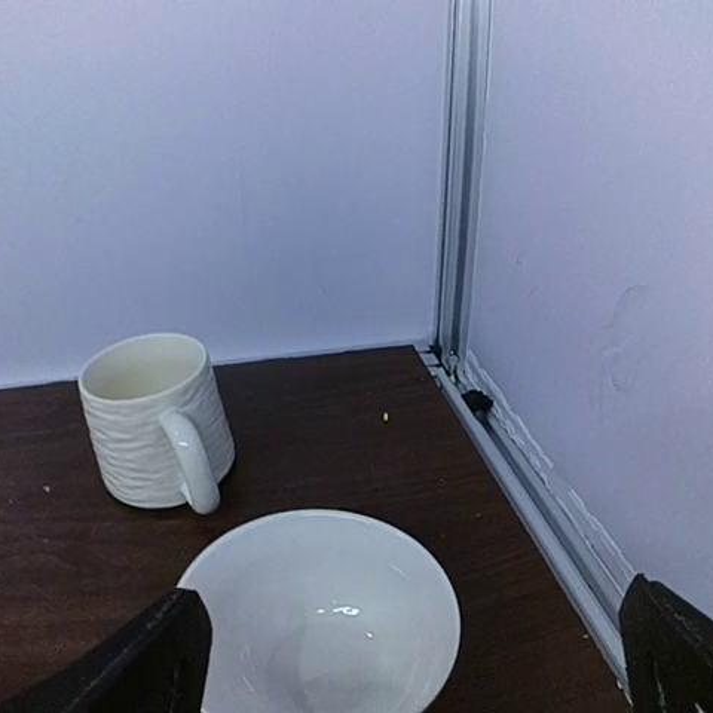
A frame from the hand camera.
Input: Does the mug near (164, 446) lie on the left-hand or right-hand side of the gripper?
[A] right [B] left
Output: B
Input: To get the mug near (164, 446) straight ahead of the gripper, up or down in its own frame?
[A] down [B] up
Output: A
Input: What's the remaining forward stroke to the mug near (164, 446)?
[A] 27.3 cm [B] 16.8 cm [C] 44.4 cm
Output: B
